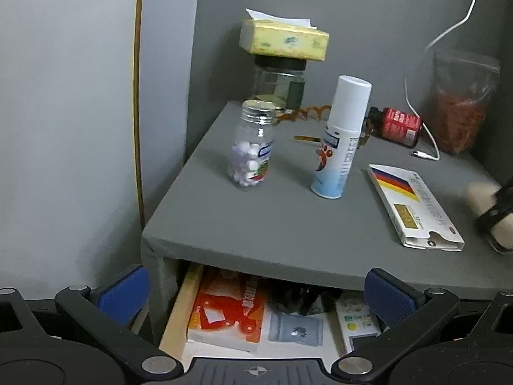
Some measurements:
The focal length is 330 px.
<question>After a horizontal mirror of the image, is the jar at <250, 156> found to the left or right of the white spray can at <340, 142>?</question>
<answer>right</answer>
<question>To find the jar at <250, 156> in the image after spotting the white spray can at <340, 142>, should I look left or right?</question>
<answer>left</answer>
